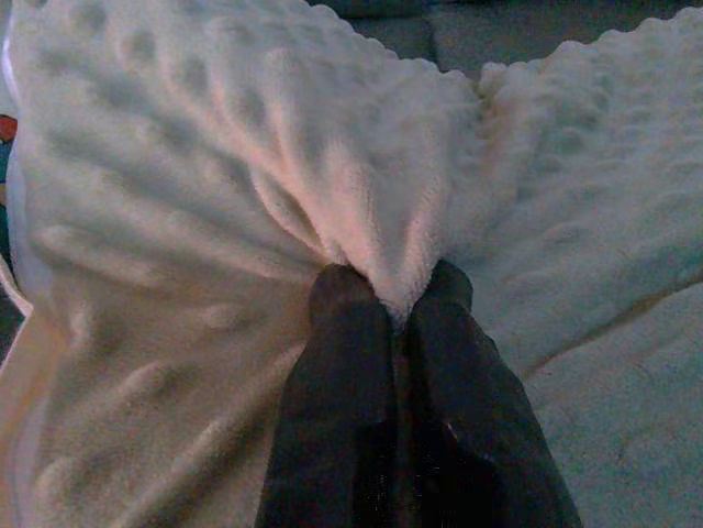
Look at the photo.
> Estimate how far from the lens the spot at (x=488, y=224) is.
approx. 10.9 centimeters
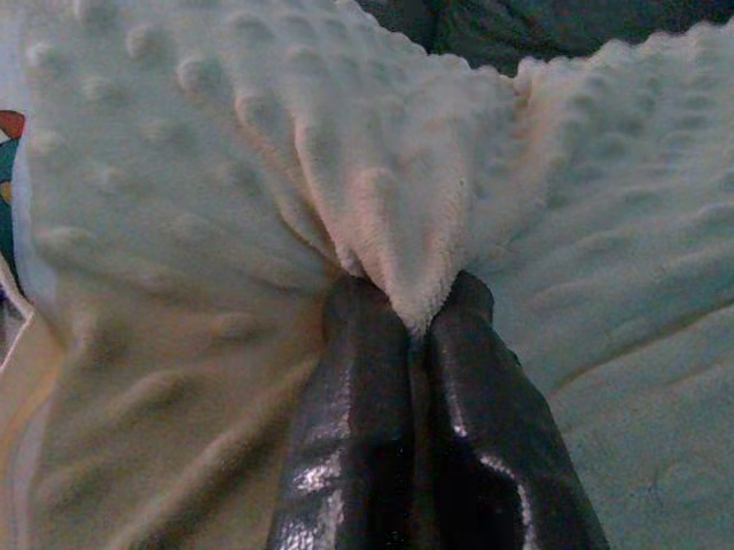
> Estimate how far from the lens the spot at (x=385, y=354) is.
approx. 6.8 centimeters
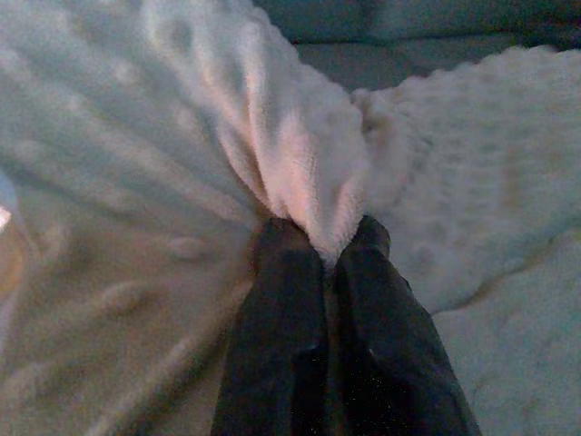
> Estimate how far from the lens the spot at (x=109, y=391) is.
approx. 6.6 centimeters
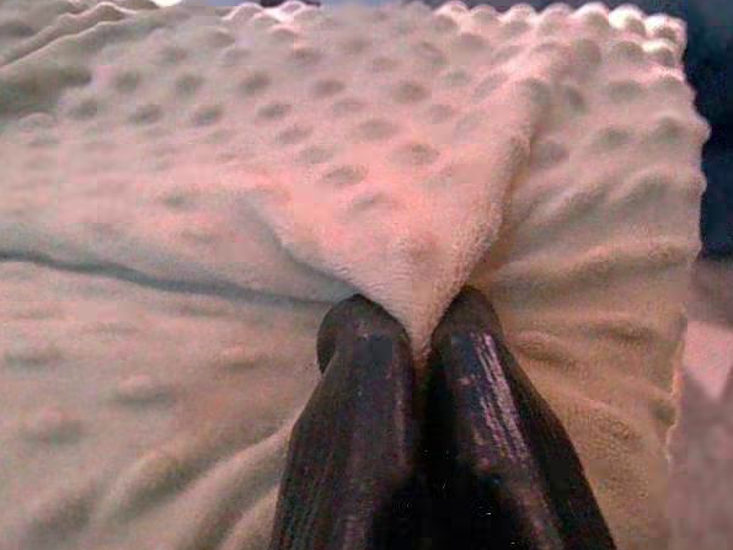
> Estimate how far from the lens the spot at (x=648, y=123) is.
approx. 13.7 centimeters
